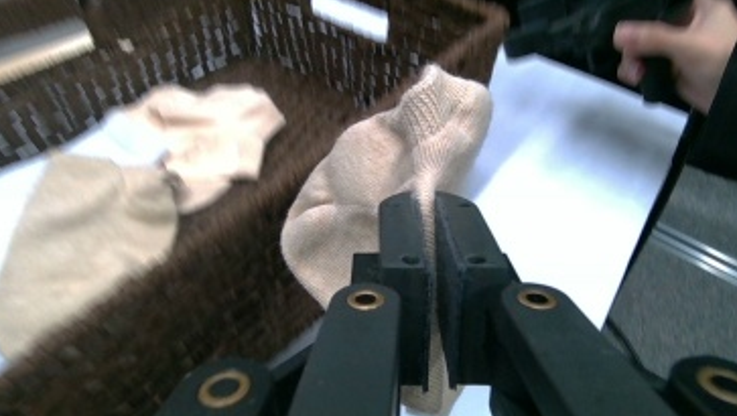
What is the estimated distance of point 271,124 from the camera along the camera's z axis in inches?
14.04

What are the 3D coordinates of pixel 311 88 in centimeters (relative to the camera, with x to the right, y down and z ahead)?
(-5.3, -11.3, 41.5)

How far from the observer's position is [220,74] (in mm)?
422

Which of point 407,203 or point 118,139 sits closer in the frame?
point 407,203

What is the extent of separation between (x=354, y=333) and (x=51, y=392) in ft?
0.386

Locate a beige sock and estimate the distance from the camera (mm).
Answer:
(394, 165), 141 mm

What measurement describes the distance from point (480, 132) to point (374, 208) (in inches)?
1.60

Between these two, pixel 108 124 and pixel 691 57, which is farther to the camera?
pixel 108 124

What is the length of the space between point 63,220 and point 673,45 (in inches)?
16.49

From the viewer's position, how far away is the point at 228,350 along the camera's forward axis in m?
0.197

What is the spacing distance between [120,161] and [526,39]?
323mm

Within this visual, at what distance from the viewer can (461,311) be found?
0.262 feet

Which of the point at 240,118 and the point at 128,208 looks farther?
the point at 240,118

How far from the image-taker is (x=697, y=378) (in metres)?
0.055

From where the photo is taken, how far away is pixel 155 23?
0.360m

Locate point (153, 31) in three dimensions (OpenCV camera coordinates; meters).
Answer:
(-0.176, -0.145, 0.361)

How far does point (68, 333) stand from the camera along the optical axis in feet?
0.413

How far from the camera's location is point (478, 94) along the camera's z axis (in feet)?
0.449
